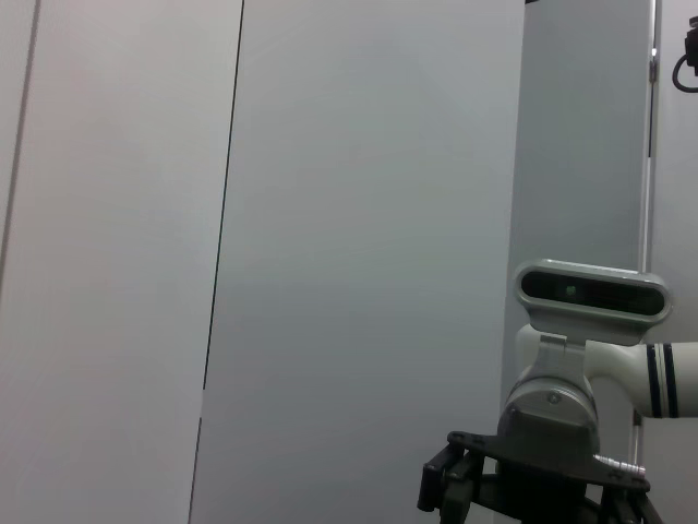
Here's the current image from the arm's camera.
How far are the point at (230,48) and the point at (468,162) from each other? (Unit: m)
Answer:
roughly 0.374 m
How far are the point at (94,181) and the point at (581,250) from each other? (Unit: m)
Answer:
roughly 1.030 m
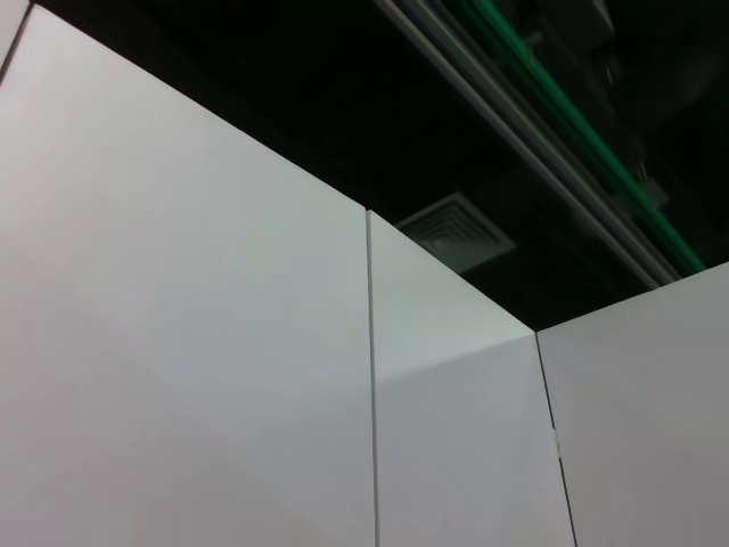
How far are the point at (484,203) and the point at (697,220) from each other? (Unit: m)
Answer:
roughly 1.499 m
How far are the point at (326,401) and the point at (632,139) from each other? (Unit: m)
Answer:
roughly 3.245 m
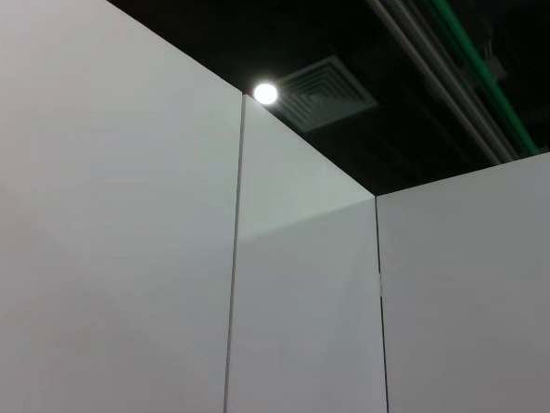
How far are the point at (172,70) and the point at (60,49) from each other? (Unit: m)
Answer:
roughly 0.161 m
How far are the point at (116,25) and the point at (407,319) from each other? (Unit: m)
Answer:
roughly 0.670 m
